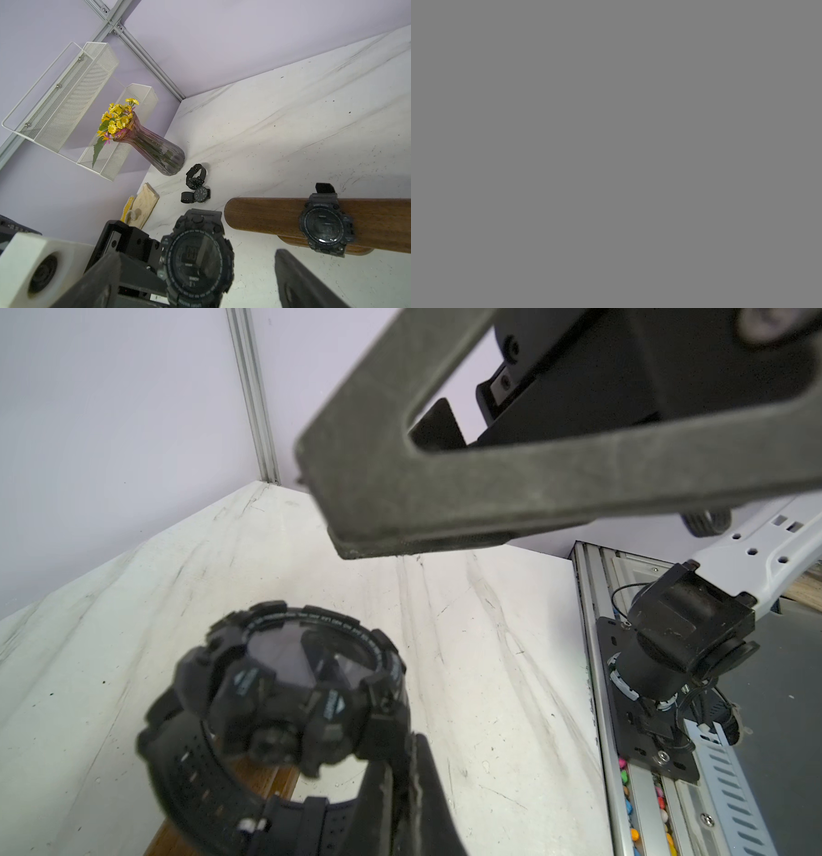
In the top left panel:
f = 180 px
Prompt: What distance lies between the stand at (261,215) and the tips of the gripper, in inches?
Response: Something like 8.0 in.

